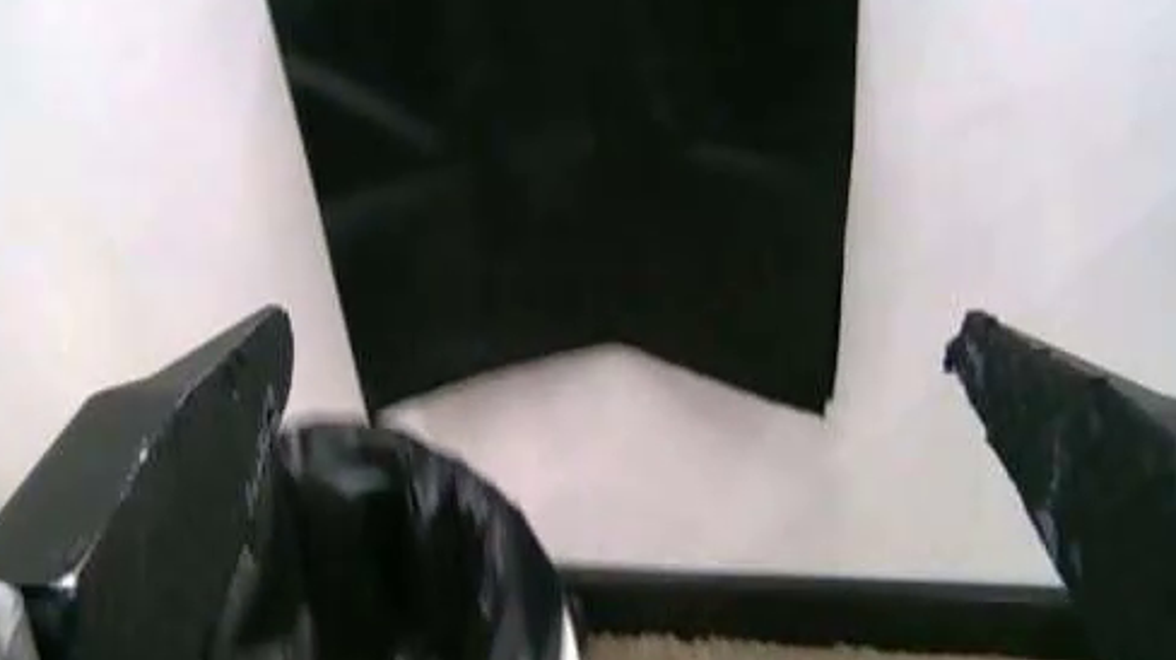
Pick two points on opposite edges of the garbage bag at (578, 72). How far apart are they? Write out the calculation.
Real size ≈ 28.6 cm
Endpoints: (287, 72), (854, 72)
Size in pixels = 854 − 287 = 567 px
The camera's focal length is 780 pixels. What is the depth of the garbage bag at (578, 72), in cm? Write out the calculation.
Depth = focal length × real size / size in pixels = 780 × 28.6 / 567 = 39.3 cm
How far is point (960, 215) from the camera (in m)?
0.44
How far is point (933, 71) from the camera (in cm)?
40.7
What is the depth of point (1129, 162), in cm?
40.8
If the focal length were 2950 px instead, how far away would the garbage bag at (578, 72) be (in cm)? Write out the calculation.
Depth = focal length × real size / size in pixels = 2950 × 28.6 / 567 = 148.8 cm
